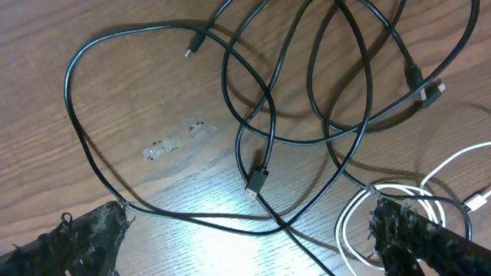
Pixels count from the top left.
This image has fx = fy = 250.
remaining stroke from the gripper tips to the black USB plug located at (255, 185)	13.9 cm
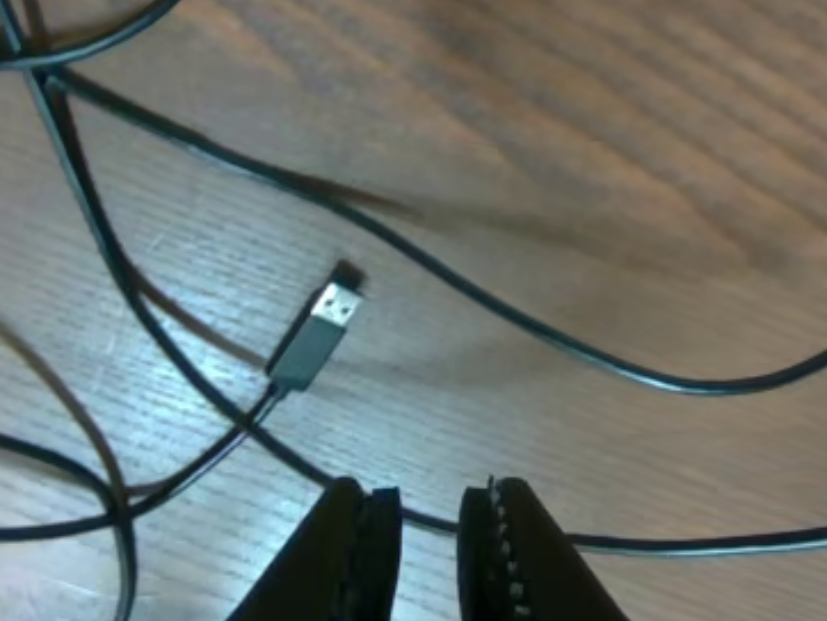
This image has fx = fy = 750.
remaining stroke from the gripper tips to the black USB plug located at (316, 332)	13.2 cm
